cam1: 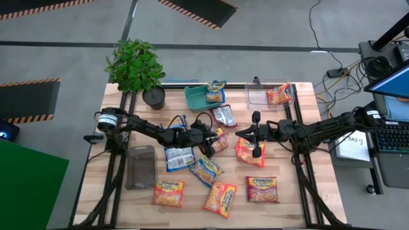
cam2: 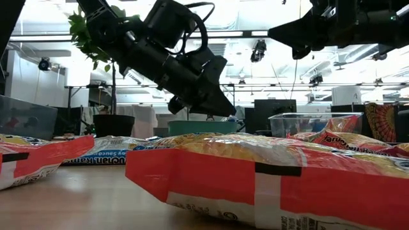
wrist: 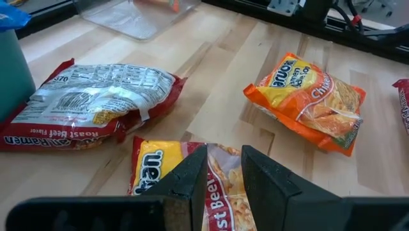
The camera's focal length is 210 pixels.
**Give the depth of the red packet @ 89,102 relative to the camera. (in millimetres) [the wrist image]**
Roughly 170 mm.

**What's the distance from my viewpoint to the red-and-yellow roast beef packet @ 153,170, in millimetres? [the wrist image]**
150 mm.

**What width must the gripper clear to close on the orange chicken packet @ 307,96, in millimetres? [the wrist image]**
My estimate is 108 mm.

